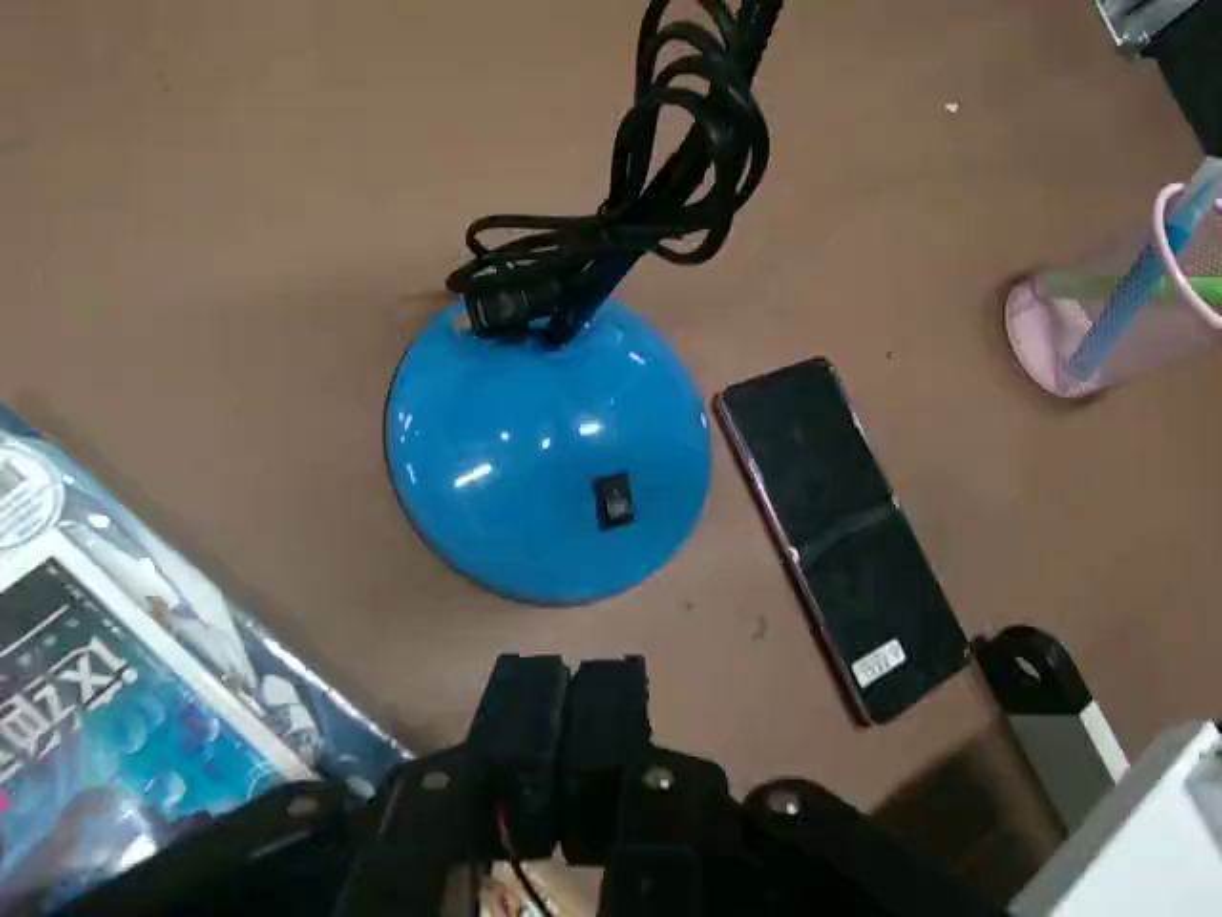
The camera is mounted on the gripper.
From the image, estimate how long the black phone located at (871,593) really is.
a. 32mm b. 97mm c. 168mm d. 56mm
c
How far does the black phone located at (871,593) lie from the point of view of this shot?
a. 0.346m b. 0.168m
a
